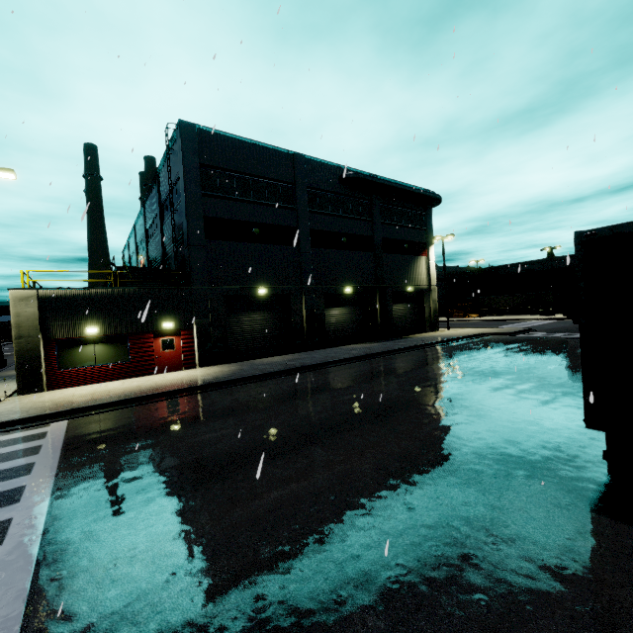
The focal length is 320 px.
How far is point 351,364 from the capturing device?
18.3 m

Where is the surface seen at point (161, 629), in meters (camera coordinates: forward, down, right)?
(3.26, 3.22, -1.59)

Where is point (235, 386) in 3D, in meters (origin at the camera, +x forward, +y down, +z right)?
(14.57, 3.21, -3.71)

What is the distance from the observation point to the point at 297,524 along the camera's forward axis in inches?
187

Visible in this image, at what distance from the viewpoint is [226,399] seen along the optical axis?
12414 mm

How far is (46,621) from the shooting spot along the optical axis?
3.44 m

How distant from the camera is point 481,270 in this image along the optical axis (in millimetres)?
76375

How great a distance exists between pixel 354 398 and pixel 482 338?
19.7 m

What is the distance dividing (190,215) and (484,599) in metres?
20.5

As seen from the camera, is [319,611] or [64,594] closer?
[319,611]

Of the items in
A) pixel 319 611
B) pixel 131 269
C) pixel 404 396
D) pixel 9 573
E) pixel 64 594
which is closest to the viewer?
pixel 319 611

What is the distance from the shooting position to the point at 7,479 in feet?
22.5

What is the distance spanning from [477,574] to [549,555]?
1003mm

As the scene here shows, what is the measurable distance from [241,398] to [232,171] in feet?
51.3

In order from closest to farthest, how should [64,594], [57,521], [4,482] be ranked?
1. [64,594]
2. [57,521]
3. [4,482]

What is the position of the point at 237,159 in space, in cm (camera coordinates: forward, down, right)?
(2122, -1051, -527)

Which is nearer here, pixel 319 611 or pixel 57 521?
pixel 319 611

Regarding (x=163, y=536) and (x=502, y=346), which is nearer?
(x=163, y=536)

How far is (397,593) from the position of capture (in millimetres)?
3482

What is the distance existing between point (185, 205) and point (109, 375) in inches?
414

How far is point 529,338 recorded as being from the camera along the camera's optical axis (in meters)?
24.4

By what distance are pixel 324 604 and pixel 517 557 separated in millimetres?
2415

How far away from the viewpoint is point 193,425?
9.52 metres
